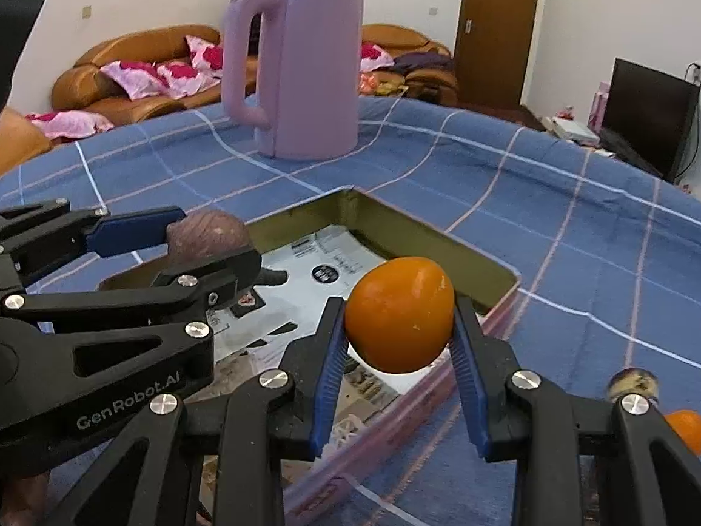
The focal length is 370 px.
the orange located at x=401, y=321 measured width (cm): 3
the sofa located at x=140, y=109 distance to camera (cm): 161
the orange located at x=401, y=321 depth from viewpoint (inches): 4
